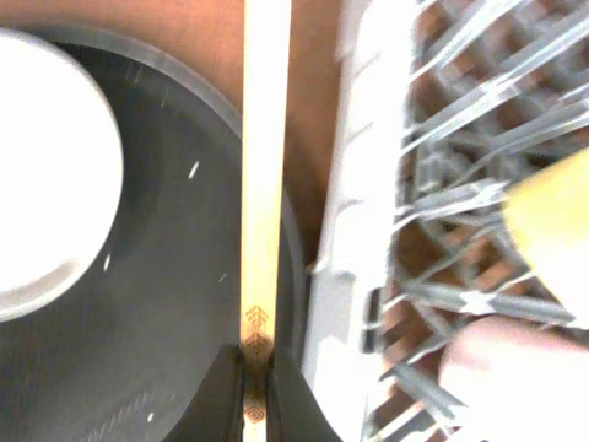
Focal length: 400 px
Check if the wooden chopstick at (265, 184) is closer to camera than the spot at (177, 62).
yes
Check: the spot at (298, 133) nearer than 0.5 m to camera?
yes
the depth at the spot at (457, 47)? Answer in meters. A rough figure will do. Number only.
0.26
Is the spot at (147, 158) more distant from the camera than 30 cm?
no
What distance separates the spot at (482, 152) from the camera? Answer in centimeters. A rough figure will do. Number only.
26
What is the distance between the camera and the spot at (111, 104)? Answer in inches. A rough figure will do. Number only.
9
